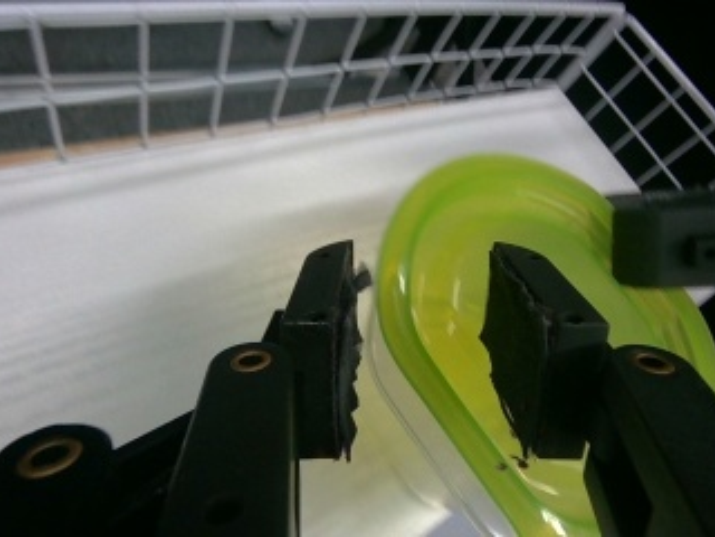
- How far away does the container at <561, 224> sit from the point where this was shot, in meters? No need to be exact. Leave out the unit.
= 0.14
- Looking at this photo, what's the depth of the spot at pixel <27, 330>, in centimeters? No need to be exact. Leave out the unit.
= 13
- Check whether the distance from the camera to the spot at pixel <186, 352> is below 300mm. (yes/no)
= Yes.
